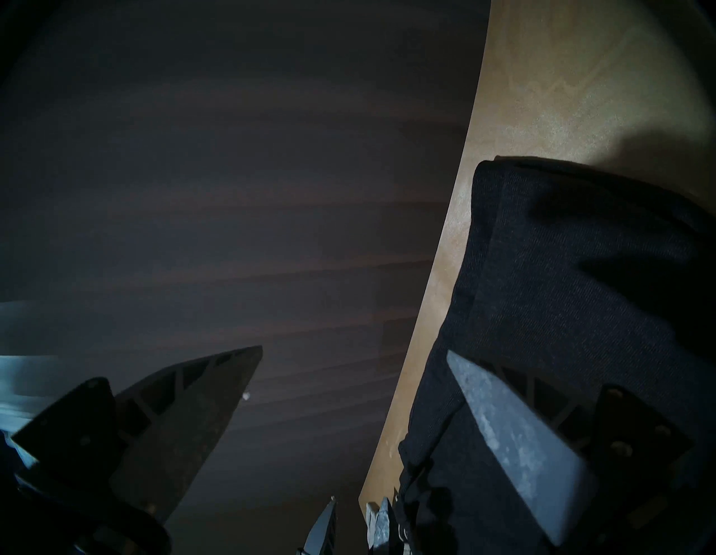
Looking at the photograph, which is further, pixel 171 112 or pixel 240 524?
pixel 240 524

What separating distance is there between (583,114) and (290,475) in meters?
2.121

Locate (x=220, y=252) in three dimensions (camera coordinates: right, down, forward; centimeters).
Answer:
(-37.0, -6.6, 73.6)

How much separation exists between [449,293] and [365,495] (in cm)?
73.7

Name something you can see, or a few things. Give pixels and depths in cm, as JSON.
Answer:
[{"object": "black pants", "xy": [580, 270], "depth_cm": 14.1}]

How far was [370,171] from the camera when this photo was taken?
0.744 m

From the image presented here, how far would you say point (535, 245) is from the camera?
16.4cm

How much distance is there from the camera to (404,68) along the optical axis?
2.021 ft

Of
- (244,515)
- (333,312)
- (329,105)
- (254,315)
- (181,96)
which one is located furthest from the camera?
(244,515)

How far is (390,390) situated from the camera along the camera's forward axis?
1.432 m

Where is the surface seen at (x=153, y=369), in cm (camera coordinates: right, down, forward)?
(-71.1, 33.2, 87.3)

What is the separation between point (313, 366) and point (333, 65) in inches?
40.34

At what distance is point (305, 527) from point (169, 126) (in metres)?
2.670

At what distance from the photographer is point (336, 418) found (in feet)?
4.633

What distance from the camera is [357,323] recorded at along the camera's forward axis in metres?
1.072

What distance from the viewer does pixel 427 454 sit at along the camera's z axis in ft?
0.917

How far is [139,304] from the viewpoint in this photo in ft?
2.409

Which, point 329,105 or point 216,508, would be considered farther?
point 216,508
